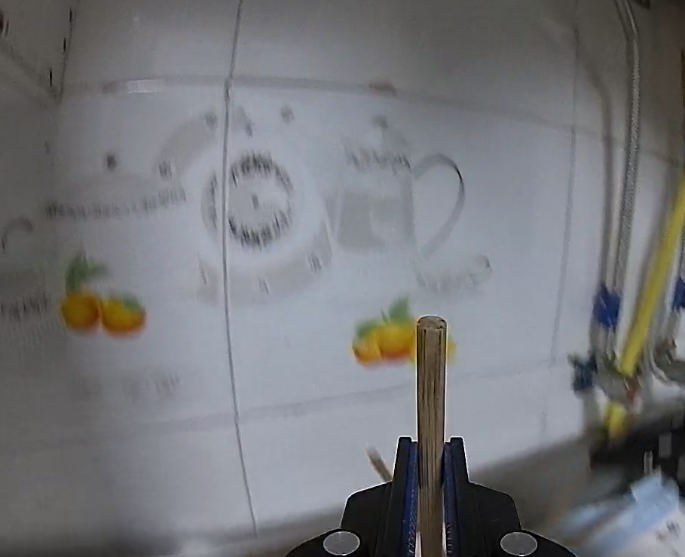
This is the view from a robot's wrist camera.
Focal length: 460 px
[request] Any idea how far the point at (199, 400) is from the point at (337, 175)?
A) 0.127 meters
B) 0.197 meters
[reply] B)
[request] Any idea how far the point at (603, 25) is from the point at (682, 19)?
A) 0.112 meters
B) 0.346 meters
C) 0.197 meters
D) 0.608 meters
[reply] C)
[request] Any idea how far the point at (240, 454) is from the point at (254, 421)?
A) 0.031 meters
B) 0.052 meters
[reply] A)
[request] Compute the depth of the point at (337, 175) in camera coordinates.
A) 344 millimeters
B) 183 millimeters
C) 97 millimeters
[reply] A)
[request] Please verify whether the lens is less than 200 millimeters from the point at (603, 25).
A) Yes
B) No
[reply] B)
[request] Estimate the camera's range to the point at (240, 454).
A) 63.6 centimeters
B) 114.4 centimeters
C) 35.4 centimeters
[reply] C)
